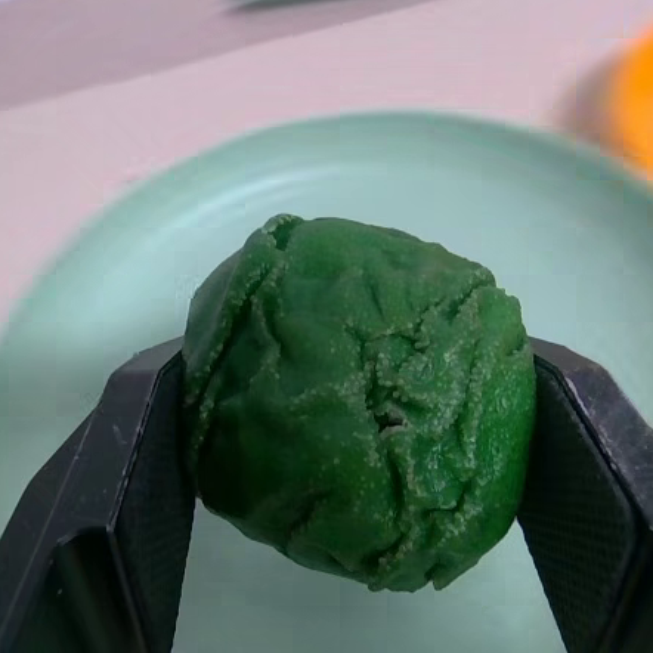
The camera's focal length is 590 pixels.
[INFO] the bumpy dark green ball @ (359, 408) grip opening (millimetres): 48
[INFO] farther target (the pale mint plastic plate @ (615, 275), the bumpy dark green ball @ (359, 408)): pale mint plastic plate
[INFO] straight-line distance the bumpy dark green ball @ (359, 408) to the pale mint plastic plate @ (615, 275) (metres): 0.124
